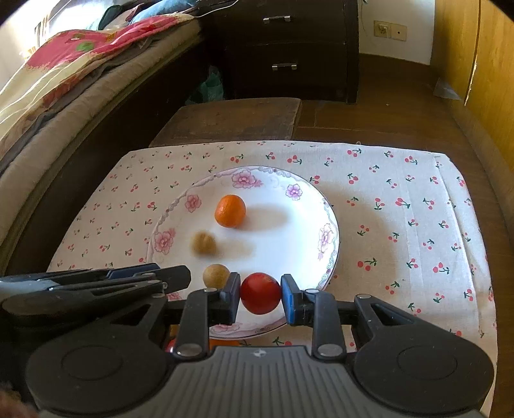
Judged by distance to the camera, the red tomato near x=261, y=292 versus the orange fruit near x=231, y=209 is closer.
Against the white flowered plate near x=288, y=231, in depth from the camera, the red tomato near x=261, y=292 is closer.
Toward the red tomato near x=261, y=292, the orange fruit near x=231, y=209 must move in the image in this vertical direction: down.
